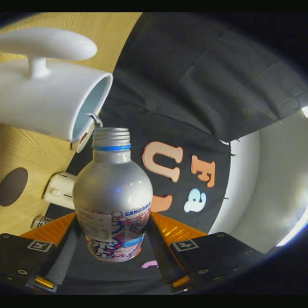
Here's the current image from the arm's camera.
Prompt: Is the dark round coaster seen at 12,186 nearer to the point the photo was taken from than the bottle seen at 113,195?
Response: no

Prompt: What's the camera depth reading for the small white fitting seen at 59,189?
Response: ~431 millimetres

Prompt: Where along the depth axis is the white cup seen at 41,98, counting from the camera?
Response: ~66 millimetres

Prompt: Depth to the spot at pixel 132,245, please.
Response: ~110 millimetres

Prompt: Is it the spot at pixel 18,142 or the spot at pixel 37,156 that's closer to the camera?
Response: the spot at pixel 18,142

Prompt: Which lies at a shorter distance from the camera: the spot at pixel 11,145 or the spot at pixel 204,255?
Response: the spot at pixel 204,255

Prompt: depth from camera for the spot at pixel 194,126
Response: ~1096 millimetres

Prompt: How much distance lies between the bottle seen at 113,195 and the spot at pixel 37,156, point to point?
Response: ~279 millimetres

